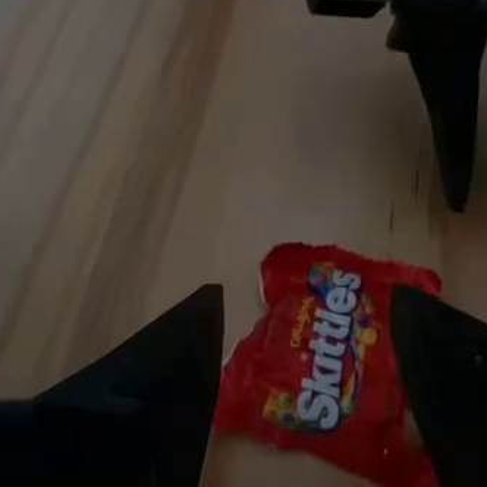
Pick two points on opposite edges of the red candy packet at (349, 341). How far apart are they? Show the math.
Actual span ≈ 7.4 cm
Opposite edges: (322, 457), (370, 259)
Apparent span = √((370 − 322)² + (457 − 259)²) = 204 px
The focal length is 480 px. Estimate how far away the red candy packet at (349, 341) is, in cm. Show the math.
Depth = focal length × actual span ÷ apparent span = 480 × 7.4 ÷ 204 = 17.4 cm
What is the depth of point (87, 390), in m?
0.060
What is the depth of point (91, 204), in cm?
20.6
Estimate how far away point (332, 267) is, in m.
0.181
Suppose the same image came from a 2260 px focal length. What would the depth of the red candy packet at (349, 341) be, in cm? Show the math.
Depth = focal length × actual span ÷ apparent span = 2260 × 7.4 ÷ 204 = 82.0 cm
